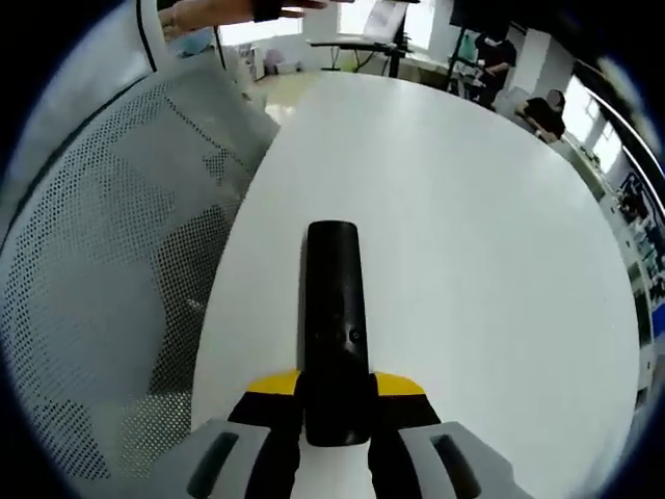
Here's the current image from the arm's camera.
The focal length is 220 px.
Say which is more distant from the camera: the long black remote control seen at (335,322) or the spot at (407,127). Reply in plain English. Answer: The more distant is the spot at (407,127).
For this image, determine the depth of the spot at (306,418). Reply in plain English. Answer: I'd say 9.5 cm.
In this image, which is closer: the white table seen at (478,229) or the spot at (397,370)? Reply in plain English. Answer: The spot at (397,370) sits closer.
